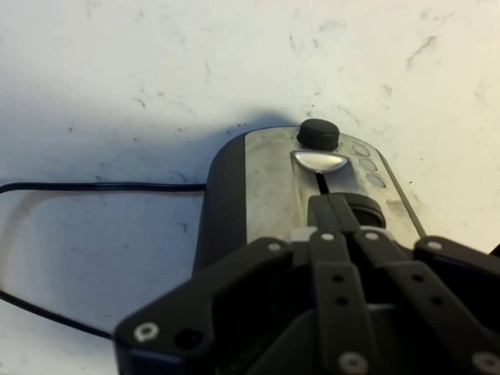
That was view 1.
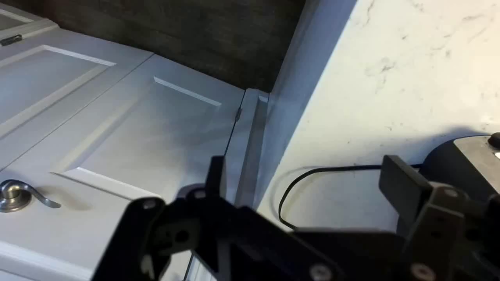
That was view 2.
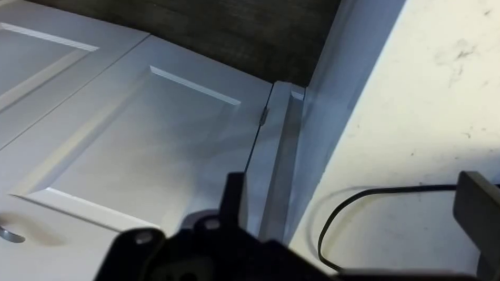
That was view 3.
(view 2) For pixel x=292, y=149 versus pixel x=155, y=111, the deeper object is pixel x=155, y=111.
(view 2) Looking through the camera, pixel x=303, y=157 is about 48.1cm away.
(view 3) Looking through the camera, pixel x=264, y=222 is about 78.9cm away.
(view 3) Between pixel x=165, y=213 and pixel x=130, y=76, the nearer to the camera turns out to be pixel x=165, y=213.
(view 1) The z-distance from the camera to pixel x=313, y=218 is 14.9cm.
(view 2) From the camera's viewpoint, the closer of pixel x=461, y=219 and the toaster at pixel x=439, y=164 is pixel x=461, y=219.
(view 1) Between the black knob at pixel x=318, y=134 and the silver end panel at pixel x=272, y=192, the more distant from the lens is the black knob.
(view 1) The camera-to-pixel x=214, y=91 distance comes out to 28.7cm.
